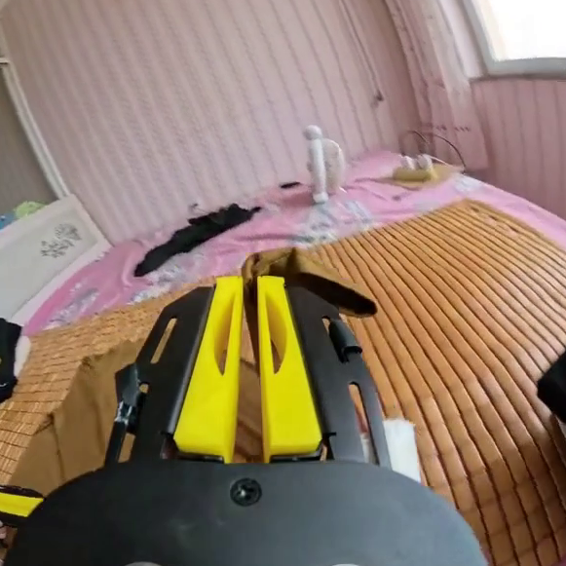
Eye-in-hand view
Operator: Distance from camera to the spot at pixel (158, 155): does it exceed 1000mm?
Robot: Yes
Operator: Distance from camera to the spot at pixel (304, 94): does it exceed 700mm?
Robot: Yes
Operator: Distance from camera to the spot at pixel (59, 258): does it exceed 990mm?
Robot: Yes
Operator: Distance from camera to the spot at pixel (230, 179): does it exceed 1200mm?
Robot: Yes
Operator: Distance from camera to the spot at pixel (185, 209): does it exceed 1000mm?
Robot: Yes
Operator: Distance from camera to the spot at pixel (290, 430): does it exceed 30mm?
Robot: Yes
